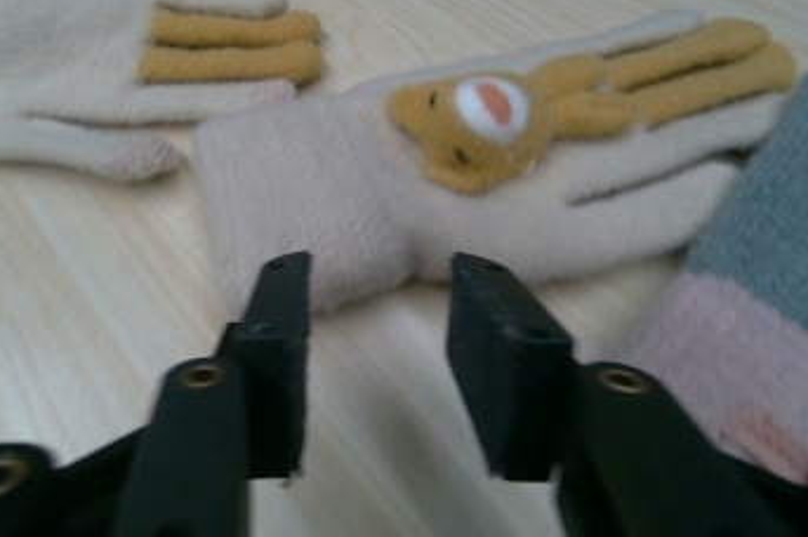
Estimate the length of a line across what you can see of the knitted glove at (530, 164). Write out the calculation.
True span ≈ 18.3 cm
Edge pixels: (214, 239), (778, 107)
Apparent span = sqrt((778 - 214)^2 + (239 - 107)^2) = 579 px
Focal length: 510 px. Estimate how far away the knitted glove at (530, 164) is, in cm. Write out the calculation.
Distance = focal length * true span / apparent span = 510 * 18.3 / 579 = 16.1 cm
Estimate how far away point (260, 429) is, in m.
0.075
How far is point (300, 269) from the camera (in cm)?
9.4
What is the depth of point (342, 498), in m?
0.124
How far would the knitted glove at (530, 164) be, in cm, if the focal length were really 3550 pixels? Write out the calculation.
Distance = focal length * true span / apparent span = 3550 * 18.3 / 579 = 112.2 cm
